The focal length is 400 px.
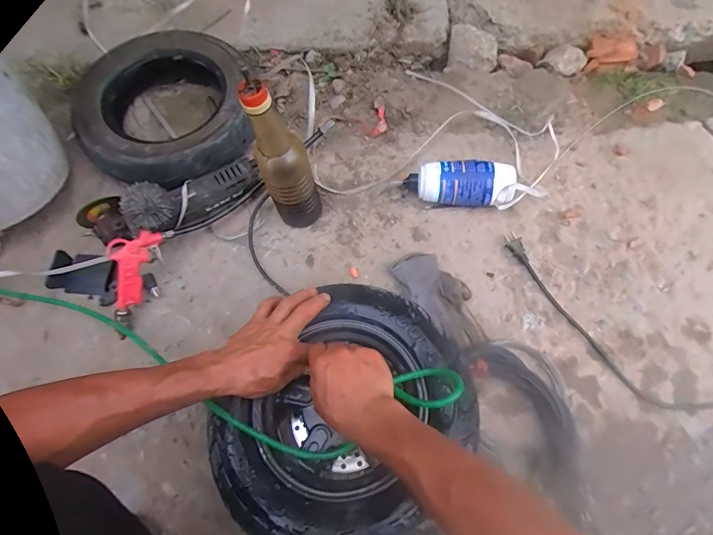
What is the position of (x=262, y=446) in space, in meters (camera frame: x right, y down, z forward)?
(-0.115, 0.218, 0.486)

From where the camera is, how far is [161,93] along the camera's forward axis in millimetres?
829

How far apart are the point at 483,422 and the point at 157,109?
33.92 inches

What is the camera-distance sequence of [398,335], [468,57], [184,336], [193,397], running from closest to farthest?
[193,397] < [398,335] < [184,336] < [468,57]

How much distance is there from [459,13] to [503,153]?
0.39 metres

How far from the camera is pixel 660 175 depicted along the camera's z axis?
719mm

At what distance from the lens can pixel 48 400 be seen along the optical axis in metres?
0.38

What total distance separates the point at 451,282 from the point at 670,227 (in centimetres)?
40.1

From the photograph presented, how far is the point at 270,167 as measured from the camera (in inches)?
22.15

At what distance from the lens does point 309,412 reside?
20.33 inches

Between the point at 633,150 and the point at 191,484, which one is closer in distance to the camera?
the point at 191,484

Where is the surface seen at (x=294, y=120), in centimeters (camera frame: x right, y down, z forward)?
(-12.2, -29.0, 79.1)

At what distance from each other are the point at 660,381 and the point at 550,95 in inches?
21.27

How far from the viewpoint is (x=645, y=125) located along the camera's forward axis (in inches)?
29.80

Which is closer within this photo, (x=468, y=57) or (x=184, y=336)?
(x=184, y=336)

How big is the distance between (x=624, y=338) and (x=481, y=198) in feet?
1.03

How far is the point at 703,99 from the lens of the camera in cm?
79.9

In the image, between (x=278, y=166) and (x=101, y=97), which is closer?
(x=278, y=166)

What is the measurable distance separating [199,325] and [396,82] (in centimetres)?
59.7

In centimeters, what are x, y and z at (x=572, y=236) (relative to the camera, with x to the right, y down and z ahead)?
(37.1, -5.3, 69.0)

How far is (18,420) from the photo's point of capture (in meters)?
0.36

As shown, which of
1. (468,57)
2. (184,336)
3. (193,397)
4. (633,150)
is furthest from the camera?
(468,57)

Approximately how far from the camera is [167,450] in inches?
23.60
